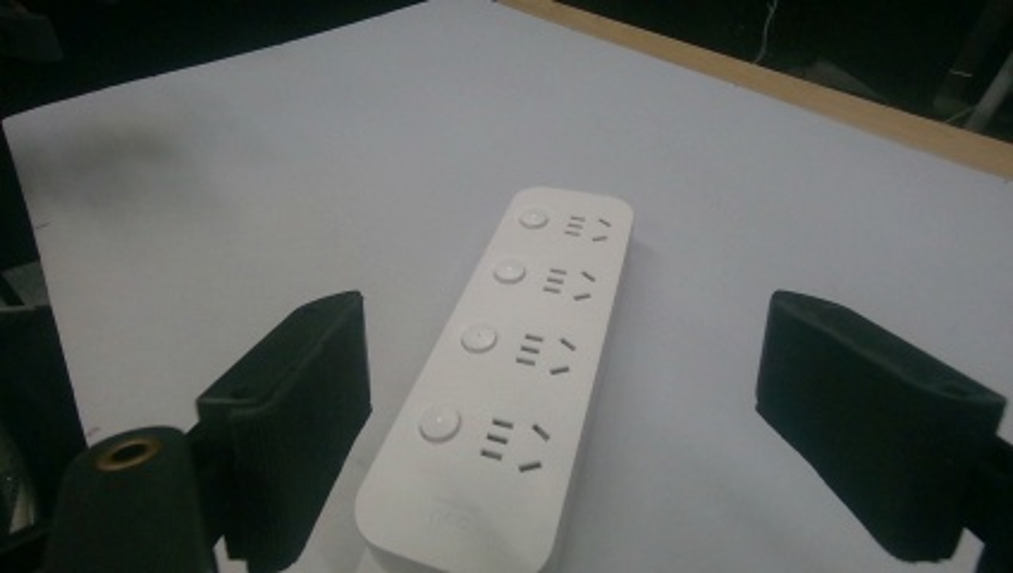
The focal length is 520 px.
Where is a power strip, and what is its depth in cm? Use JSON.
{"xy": [467, 485], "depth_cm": 17.3}
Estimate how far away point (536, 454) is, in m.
0.180
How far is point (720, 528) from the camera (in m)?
0.193
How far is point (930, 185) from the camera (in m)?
0.350
